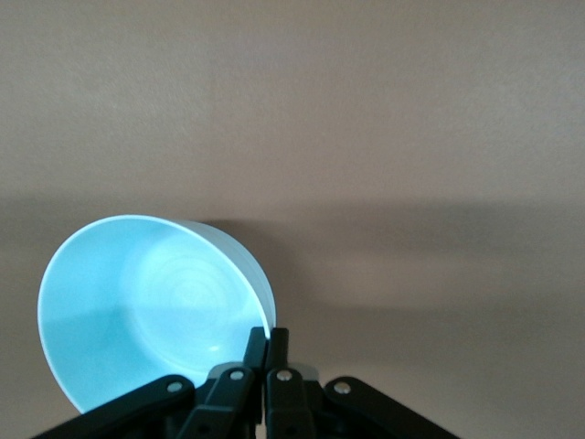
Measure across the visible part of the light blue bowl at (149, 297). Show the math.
True size ~ 10.3 cm
Edges: (40, 328), (264, 275)
Size in pixels = sqrt((264 - 40)**2 + (328 - 275)**2) = 230 px
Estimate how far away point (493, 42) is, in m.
0.186
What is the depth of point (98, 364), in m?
0.173
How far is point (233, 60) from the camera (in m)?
0.190
